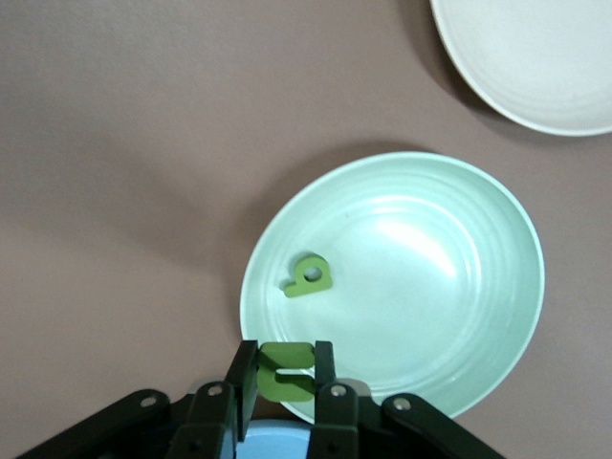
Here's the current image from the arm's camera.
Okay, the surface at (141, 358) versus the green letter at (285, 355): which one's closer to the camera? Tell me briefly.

The closer one is the green letter at (285, 355).

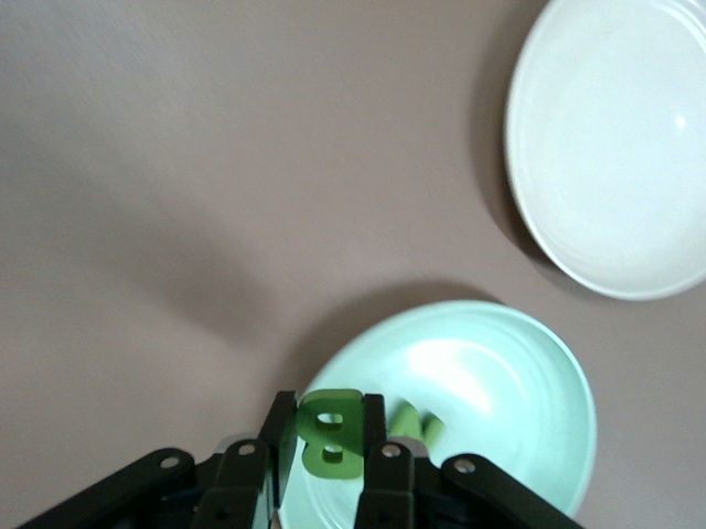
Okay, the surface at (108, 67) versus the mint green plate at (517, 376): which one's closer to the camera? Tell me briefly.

The closer one is the surface at (108, 67).

